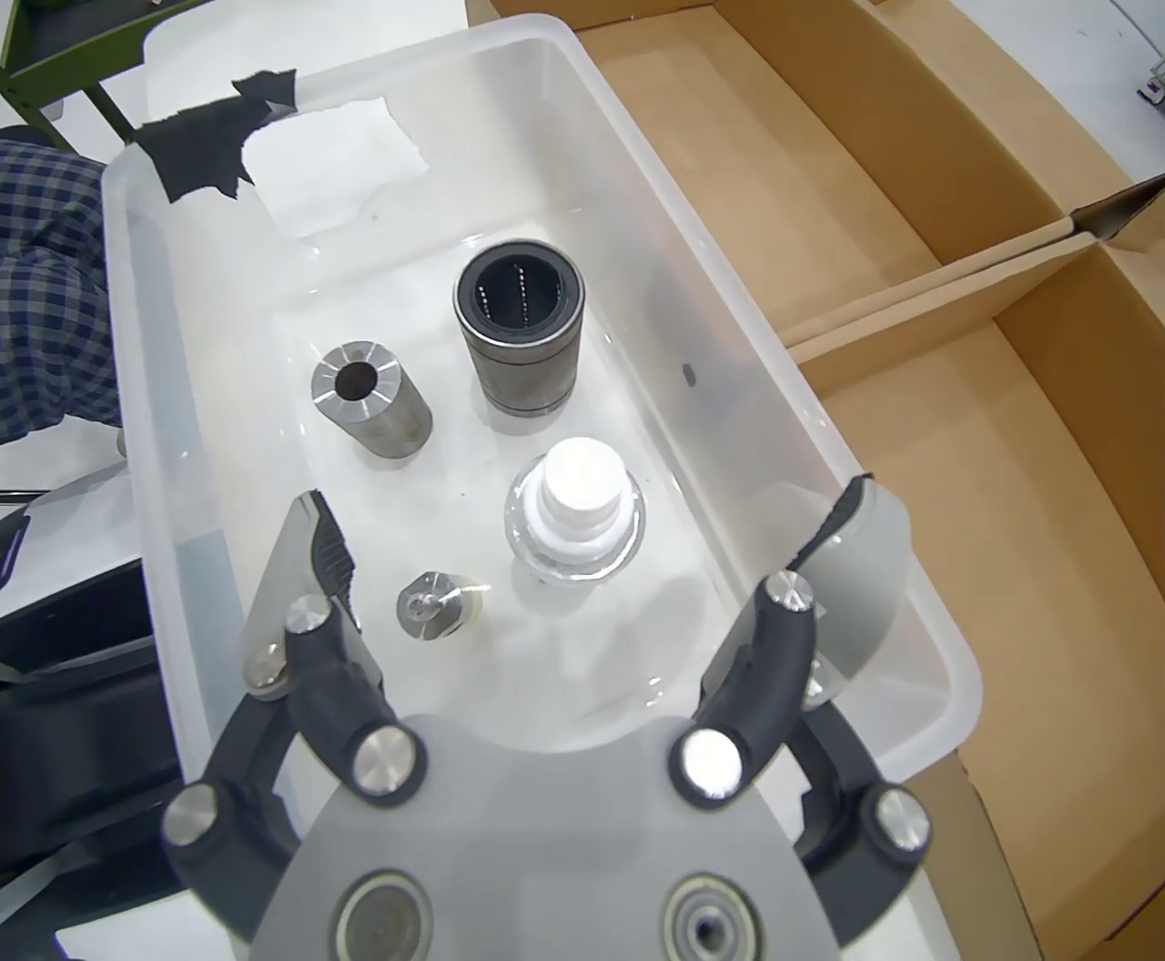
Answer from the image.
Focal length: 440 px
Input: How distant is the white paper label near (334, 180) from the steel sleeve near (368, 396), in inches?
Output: approx. 4.4 inches
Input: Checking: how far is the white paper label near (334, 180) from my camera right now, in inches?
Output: approx. 7.8 inches
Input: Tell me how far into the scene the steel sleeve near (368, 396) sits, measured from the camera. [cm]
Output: approx. 17.9 centimetres
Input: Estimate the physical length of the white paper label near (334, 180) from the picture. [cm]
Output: approx. 7.0 centimetres
